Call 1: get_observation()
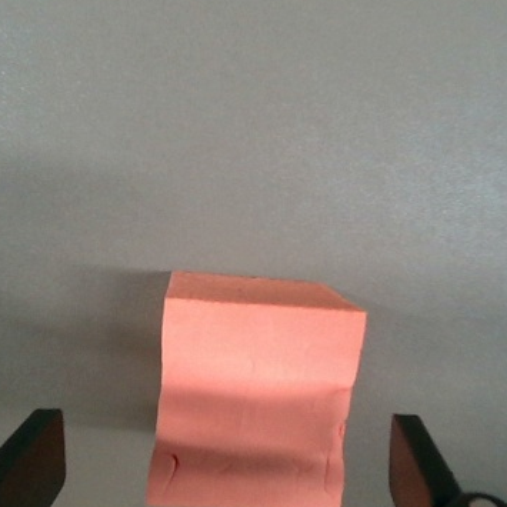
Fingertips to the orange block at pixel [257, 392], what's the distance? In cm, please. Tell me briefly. Looks like 2.0 centimeters.
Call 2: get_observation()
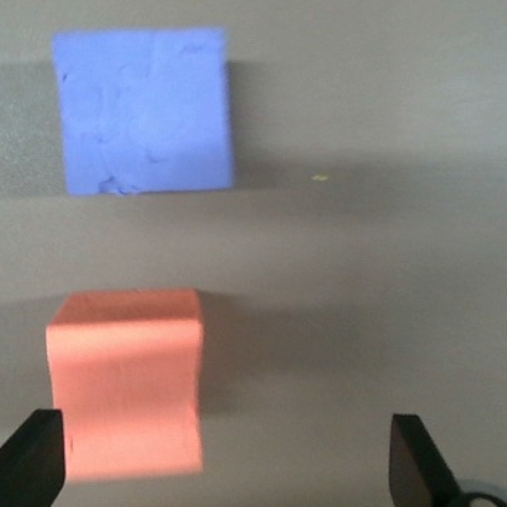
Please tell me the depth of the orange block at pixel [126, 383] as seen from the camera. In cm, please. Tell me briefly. 21.5 centimeters.
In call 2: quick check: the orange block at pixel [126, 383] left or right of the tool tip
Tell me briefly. It's left for the orange block at pixel [126, 383].
